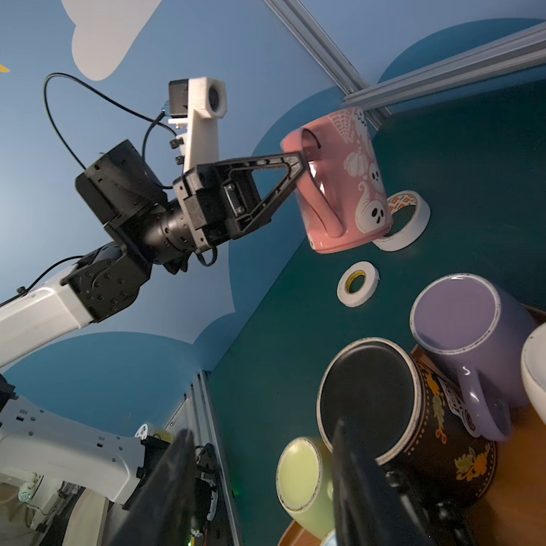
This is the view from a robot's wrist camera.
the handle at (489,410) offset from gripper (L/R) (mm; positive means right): 187
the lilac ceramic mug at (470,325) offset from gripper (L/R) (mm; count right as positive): 181
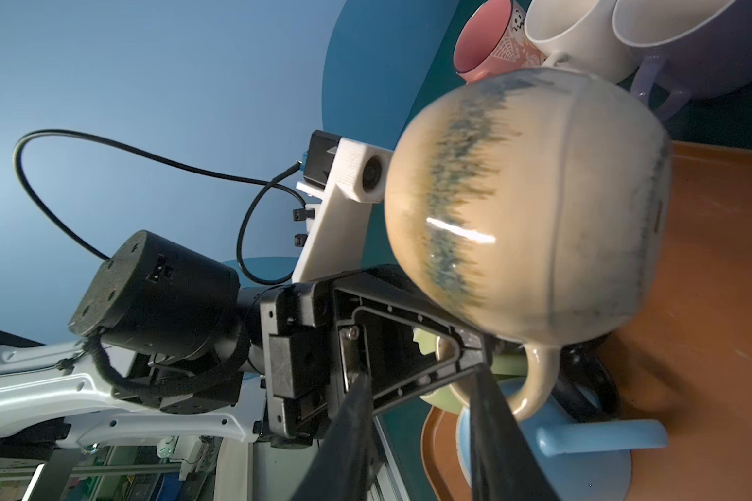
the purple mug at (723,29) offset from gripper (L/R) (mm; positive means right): 209
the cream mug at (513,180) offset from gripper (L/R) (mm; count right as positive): 30
